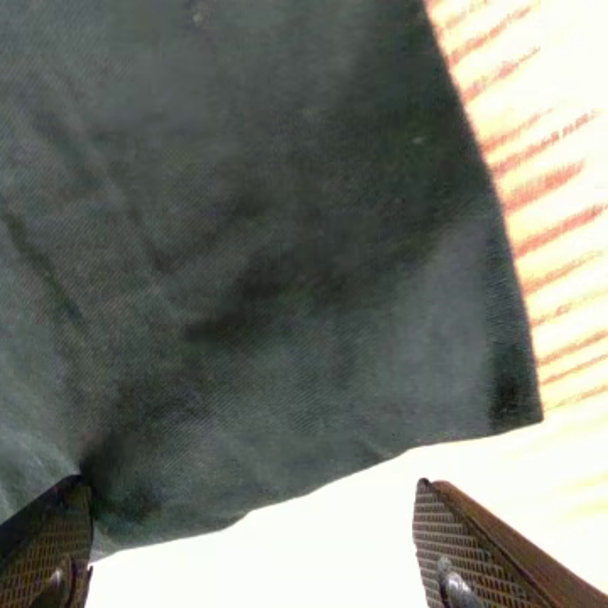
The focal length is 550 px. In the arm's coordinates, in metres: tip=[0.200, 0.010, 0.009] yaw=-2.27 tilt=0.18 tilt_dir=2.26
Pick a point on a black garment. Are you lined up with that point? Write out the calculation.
Black garment: pixel (122, 254)
Where the gripper would land: (267, 418)
Error right in the picture ≈ -0.025 m
Error up in the picture ≈ 0.036 m
Picture right, in the arm's axes = (cos(yaw), sin(yaw)) = (cos(-2.27), sin(-2.27)) = (-0.644, -0.765)
Picture up, in the arm's axes = (-sin(yaw), cos(yaw)) = (0.765, -0.644)
Move = error right × picture right + error up × picture up = -0.025 × (-0.644, -0.765) + 0.036 × (0.765, -0.644) = (0.044, -0.004) m
Goal = tip + move = (0.200, 0.010) + (0.044, -0.004) = (0.244, 0.006) m
Distance to move = √(0.044² + (-0.004)²) = 0.044 m
Lined up (within 0.02 m)? 0.044 ≥ 0.02, so no
